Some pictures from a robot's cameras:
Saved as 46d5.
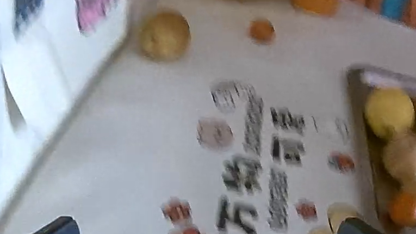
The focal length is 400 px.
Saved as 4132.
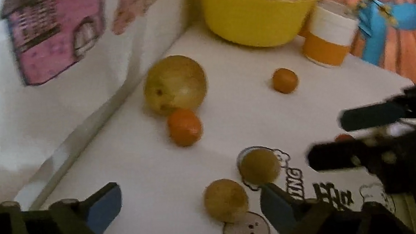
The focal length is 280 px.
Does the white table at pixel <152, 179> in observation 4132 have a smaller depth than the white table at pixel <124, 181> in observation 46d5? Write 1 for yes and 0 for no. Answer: 1
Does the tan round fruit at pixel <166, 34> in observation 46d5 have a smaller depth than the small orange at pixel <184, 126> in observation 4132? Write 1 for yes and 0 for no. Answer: 0
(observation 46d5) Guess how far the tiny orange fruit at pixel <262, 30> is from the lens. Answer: About 51.8 centimeters.
